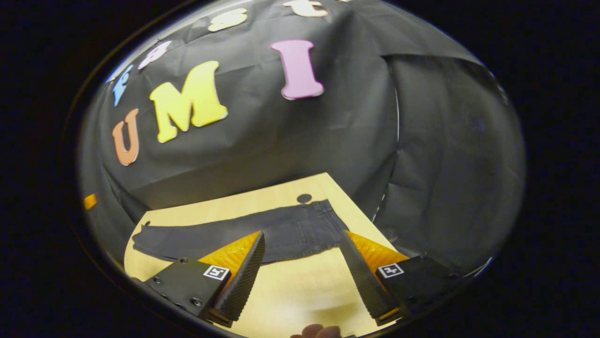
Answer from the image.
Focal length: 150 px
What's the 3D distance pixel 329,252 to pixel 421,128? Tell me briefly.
Straight-line distance, pixel 329,252 to pixel 421,128: 24.9 inches.
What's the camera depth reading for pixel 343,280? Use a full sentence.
Pixel 343,280 appears at a camera distance of 8.3 inches.
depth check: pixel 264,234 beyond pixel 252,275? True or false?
True
